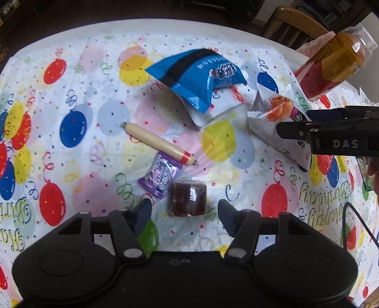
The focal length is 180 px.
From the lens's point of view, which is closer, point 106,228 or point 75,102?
point 106,228

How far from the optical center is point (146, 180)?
0.170 meters

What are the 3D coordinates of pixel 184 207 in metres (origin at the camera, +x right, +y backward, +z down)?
(-0.002, -0.159, 0.043)

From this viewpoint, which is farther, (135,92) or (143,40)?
(143,40)

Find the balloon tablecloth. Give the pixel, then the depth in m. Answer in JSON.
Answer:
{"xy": [78, 94], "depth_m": 0.180}

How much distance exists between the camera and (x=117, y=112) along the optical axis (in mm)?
184

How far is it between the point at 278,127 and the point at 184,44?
17.9 cm

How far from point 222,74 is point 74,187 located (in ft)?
0.612

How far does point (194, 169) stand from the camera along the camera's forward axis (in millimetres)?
187

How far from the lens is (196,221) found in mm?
176

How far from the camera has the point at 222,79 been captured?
15.1 centimetres

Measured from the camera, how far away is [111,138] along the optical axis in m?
0.177

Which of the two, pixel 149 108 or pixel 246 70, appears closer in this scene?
pixel 149 108

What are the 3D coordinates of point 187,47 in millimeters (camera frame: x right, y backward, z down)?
(2, -222, -167)

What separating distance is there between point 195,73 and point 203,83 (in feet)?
0.038

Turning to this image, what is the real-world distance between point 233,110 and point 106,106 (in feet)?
0.508

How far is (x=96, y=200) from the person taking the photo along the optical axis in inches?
6.36

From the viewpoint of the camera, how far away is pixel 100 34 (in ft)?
0.670

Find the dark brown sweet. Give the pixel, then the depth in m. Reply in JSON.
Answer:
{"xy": [188, 199], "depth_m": 0.160}
